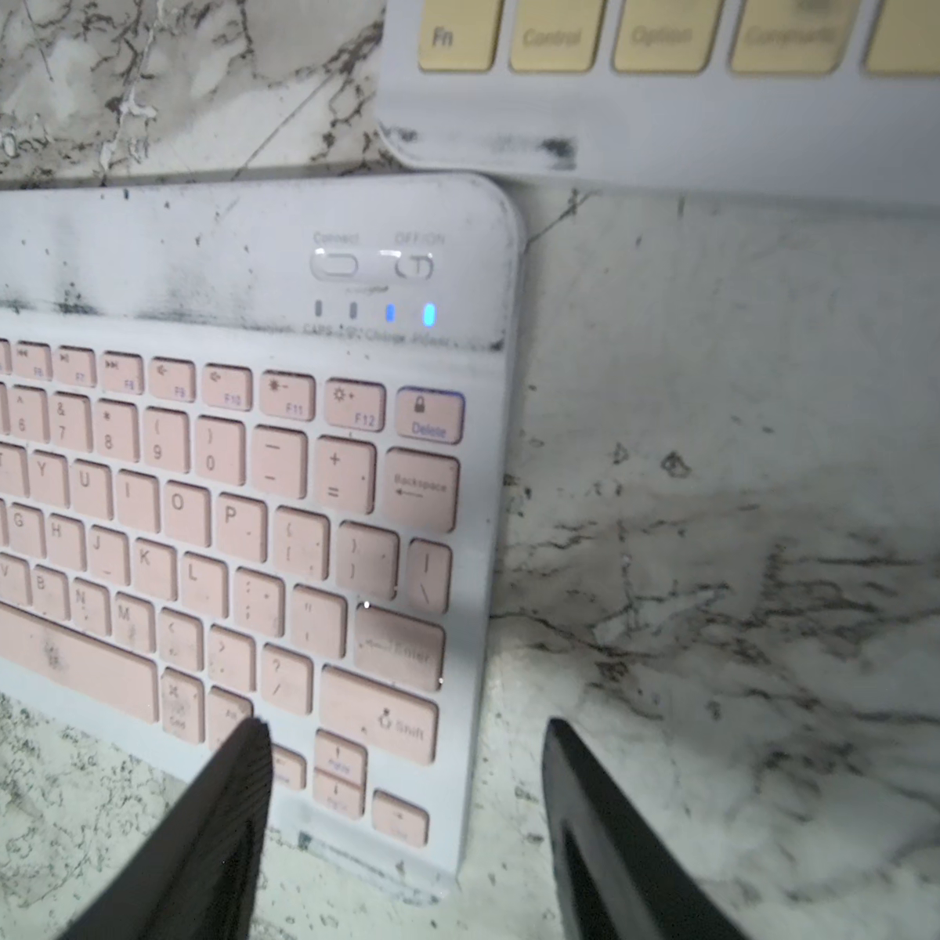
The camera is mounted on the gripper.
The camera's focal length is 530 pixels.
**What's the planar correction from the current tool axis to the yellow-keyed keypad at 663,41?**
right by 40 millimetres and up by 106 millimetres

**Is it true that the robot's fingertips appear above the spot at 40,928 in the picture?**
yes

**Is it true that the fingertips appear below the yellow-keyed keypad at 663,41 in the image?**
yes

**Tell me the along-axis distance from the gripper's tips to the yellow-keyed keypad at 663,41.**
~40 millimetres

